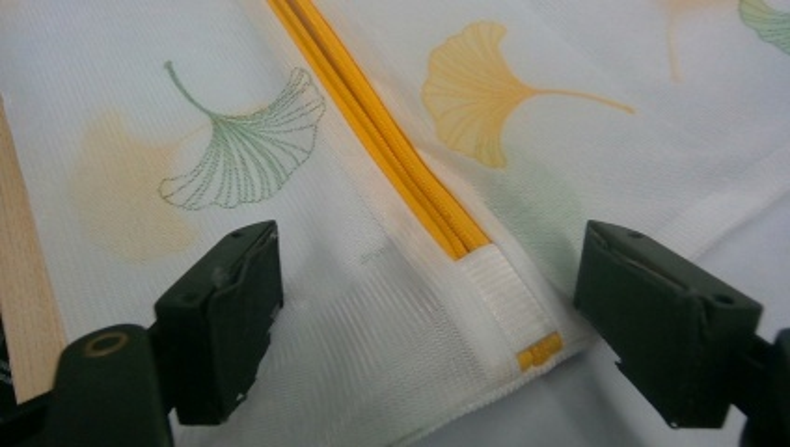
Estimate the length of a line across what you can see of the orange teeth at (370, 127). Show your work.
Actual size ≈ 1.2 cm
Endpoints: (358, 137), (390, 114)
Size in pixels = √((390 − 358)² + (137 − 114)²) = 39 px
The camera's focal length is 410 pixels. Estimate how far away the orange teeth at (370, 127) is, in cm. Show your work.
Depth = focal length × actual size ÷ size in pixels = 410 × 1.2 ÷ 39 = 12.6 cm
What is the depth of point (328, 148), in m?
0.120
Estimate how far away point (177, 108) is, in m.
0.127
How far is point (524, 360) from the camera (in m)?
0.093
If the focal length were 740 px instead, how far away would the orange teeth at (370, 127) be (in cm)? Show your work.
Depth = focal length × actual size ÷ size in pixels = 740 × 1.2 ÷ 39 = 22.8 cm
